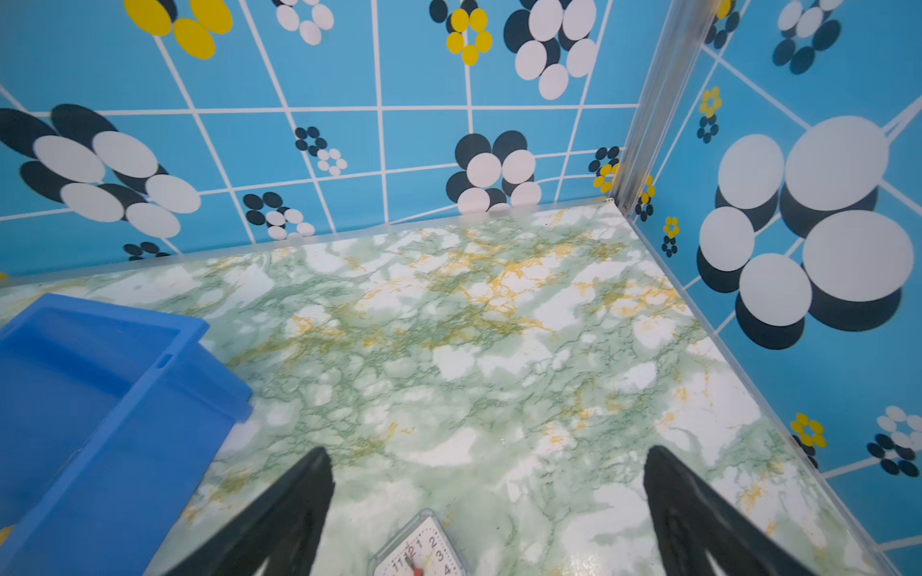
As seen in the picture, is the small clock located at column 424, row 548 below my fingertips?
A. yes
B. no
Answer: A. yes
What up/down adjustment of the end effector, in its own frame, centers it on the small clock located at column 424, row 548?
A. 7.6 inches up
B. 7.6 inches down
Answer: B. 7.6 inches down
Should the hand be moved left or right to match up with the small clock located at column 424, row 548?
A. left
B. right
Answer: A. left
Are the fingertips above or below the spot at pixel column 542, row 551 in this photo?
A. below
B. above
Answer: B. above
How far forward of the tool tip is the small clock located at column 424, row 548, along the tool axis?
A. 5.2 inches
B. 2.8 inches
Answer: B. 2.8 inches
